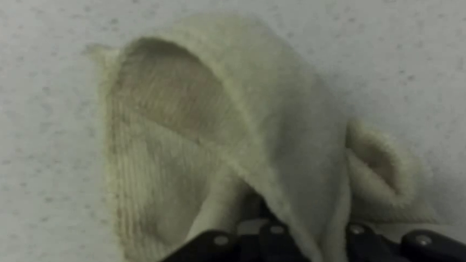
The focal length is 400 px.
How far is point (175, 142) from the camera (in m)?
0.16
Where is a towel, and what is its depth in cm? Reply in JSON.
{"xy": [229, 86], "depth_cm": 12.6}
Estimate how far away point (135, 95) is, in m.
0.15
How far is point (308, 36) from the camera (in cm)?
16.3
